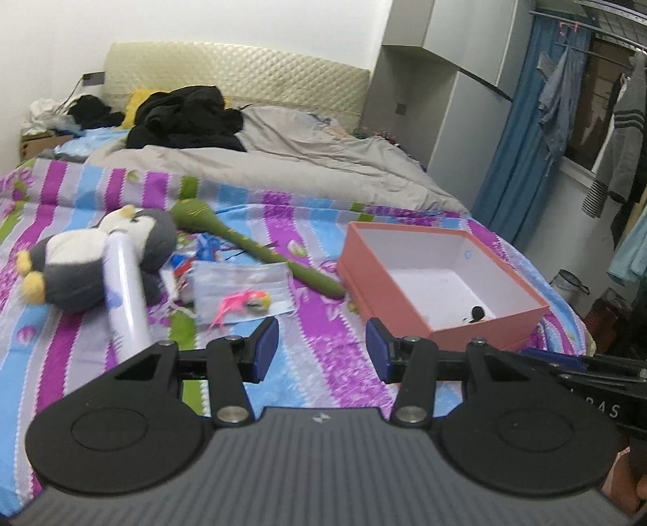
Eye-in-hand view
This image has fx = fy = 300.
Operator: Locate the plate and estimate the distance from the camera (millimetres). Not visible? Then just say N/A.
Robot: N/A
Operator: So how far away from us is the green soft stick toy in this picture (millimetres)? Not visible? Then just say N/A.
Robot: 620 mm
Operator: Give me the depth of pixel (476, 211). Report lengths in millimetres.
Robot: 2541 mm
Operator: From where this photo was taken, how far away is the open pink box at (441, 279) (millimetres)? Not visible? Then just say N/A.
Robot: 714 mm
